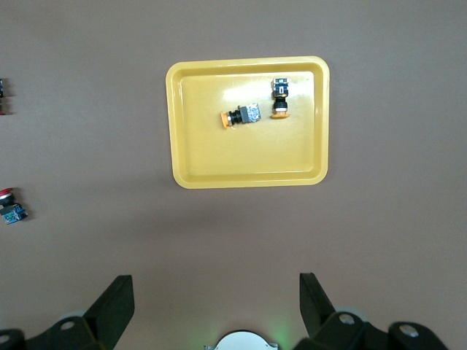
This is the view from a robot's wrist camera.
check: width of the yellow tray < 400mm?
Yes
